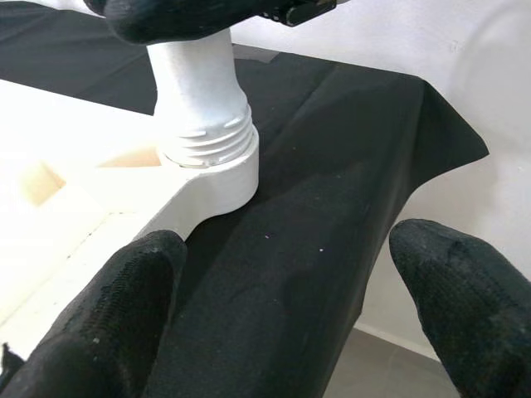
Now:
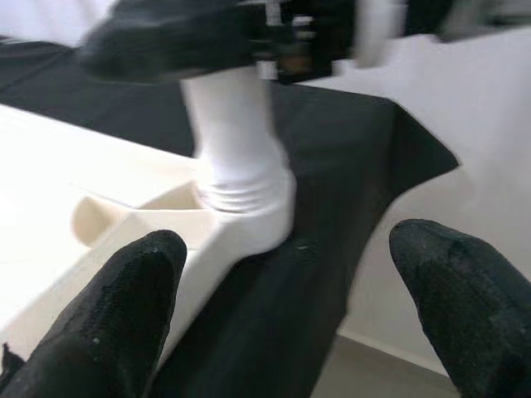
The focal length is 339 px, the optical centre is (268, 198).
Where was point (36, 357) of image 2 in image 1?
on the gripper
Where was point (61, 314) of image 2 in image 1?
on the gripper
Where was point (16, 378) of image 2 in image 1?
on the gripper
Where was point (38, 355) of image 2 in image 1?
on the gripper
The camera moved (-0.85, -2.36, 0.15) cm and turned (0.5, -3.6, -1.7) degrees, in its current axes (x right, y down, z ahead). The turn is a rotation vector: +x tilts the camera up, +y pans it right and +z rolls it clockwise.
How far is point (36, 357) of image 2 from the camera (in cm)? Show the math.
Match in image 1: it moves with the camera, so can't triangulate
Estimated depth: about 5.7 cm
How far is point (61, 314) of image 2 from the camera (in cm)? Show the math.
Match in image 1: it moves with the camera, so can't triangulate
Estimated depth: about 6.7 cm
